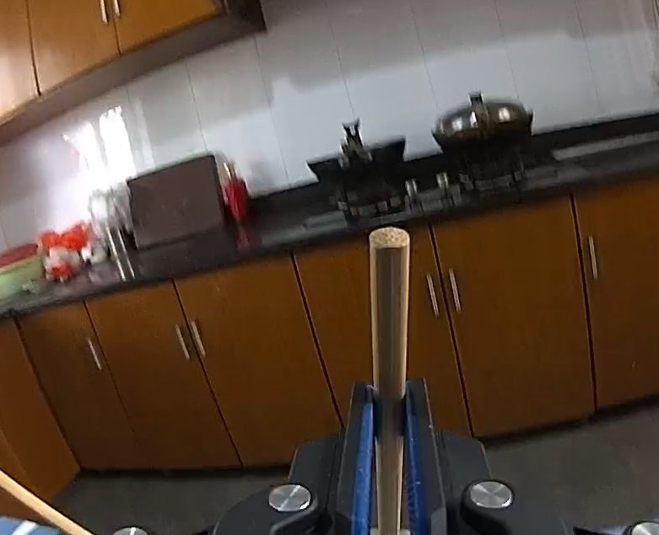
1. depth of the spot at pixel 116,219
204.9 cm
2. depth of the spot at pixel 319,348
148.4 cm
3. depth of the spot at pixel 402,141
153.8 cm
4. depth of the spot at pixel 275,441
160.9 cm
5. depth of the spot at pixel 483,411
144.3 cm
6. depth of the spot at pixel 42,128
215.3 cm
